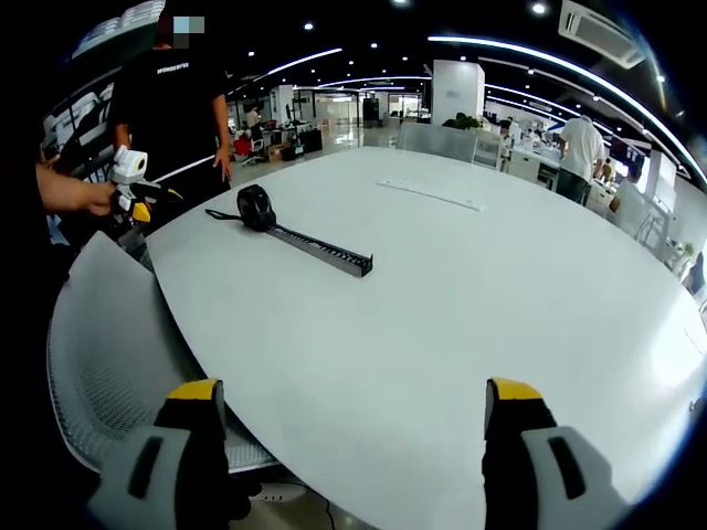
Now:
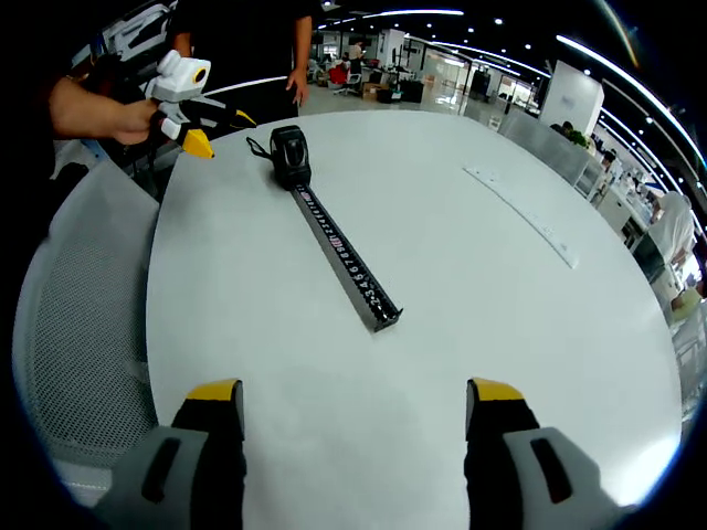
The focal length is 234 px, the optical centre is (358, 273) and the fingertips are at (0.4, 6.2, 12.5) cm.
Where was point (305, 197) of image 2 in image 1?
[279, 230]
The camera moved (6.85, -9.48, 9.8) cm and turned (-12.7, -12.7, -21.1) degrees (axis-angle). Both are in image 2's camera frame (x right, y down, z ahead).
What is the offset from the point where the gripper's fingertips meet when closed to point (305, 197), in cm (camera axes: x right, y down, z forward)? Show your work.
Same point in image 1: (279, 230)
Lens distortion: small
Without the rotation = (279, 230) rotated by (12.7, 12.7, 21.1) degrees = (360, 159)
Disparity in x = 360 - 305 = 55 px
Pixels from centre = 360 - 358 = 2 px
Depth = (focal length × move right - pixels from centre × move ahead) / disparity = (234 × 6.85 - 2 × 9.8) / 55 = (1602.9 - 19.6) / 55 = 1583.3 / 55 = 28.8 cm
Right of the camera ≈ -6.8 cm
Down from the camera ≈ -9.9 cm
From the fingertips = (right, down, depth) - fingertips = (-6.8, -9.9, 28.8) - (0.4, 6.2, 12.5) = (-7.2, -16.1, 16.3) cm
Between the fingers? no
